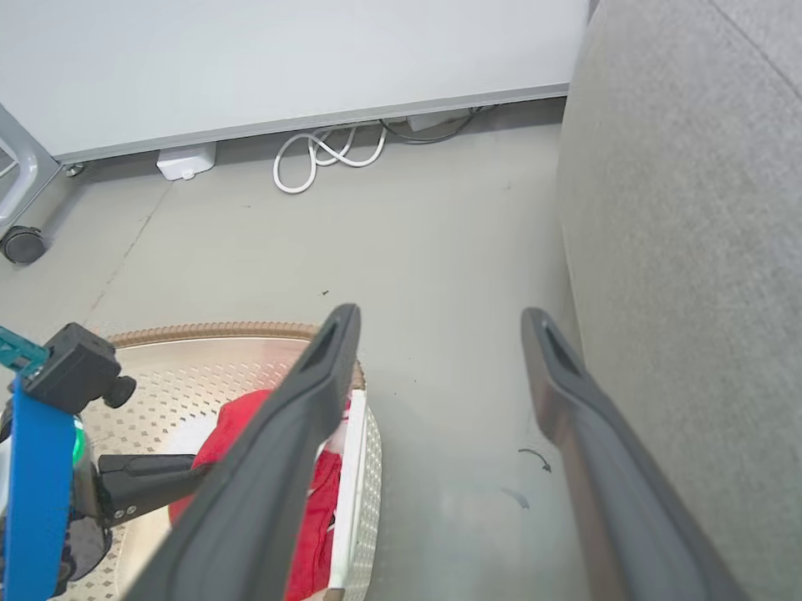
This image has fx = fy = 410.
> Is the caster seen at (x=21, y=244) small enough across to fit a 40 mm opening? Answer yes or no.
no
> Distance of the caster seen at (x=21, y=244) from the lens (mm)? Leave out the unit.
635
